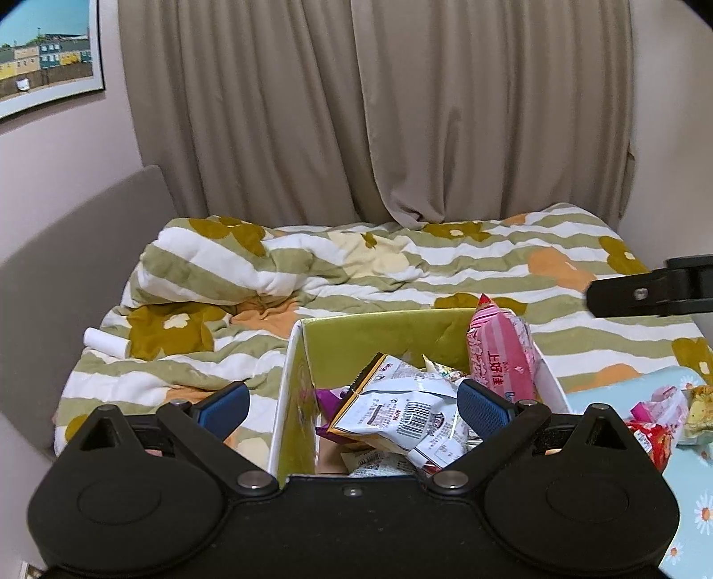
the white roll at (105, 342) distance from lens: 64.9 centimetres
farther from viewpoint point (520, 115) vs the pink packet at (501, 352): point (520, 115)
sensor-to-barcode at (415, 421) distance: 23.6 centimetres
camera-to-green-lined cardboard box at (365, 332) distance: 36.8 centimetres
